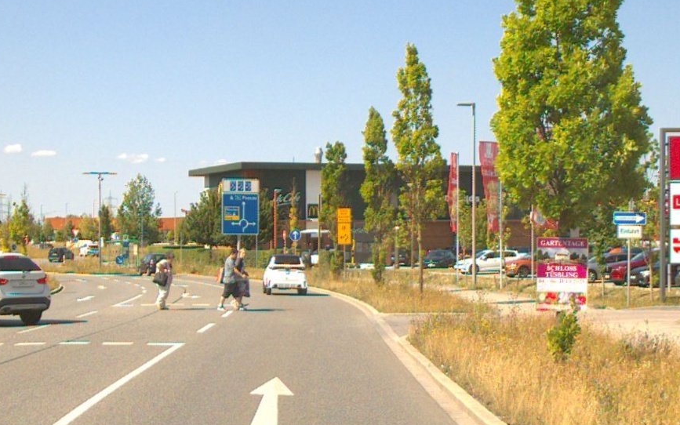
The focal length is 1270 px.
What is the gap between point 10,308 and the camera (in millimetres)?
26467

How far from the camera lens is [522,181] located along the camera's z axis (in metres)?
15.5

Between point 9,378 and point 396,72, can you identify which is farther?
point 396,72

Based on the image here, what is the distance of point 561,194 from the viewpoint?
50.3 feet

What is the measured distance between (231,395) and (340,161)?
1759 inches

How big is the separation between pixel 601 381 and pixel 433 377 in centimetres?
481

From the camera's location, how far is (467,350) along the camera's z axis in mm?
15991

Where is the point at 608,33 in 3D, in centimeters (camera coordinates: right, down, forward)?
(329, -210, 1588)

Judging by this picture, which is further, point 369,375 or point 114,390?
point 369,375

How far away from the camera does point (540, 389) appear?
11161 mm

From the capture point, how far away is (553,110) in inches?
647

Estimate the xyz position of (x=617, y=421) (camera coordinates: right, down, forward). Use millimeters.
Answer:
(1963, 1413, 9064)

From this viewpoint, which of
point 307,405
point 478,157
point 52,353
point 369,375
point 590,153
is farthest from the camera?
point 478,157

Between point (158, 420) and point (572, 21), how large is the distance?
6952 millimetres

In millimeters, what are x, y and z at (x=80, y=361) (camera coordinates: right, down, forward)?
(-3624, 1976, 17449)

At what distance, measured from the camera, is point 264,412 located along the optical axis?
39.6 feet

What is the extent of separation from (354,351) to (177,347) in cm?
284

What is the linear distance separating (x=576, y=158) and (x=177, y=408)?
18.5 feet

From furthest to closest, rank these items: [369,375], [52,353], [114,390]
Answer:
[52,353] → [369,375] → [114,390]

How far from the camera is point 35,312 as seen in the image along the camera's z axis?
90.9ft

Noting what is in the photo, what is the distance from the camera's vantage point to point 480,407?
11.9 metres

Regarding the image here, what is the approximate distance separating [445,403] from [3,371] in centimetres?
606

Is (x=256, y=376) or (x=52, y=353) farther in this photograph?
(x=52, y=353)
